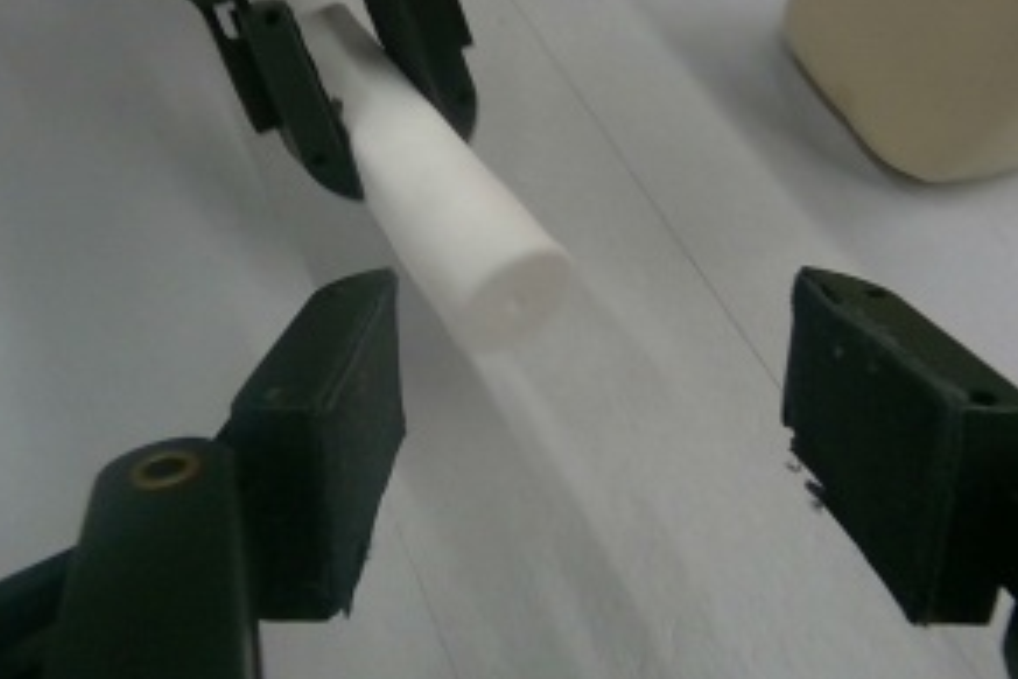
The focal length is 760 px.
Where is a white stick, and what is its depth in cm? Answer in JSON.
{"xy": [484, 260], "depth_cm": 12.1}
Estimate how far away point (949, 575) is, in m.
0.072
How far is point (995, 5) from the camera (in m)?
0.166
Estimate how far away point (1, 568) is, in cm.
14.0
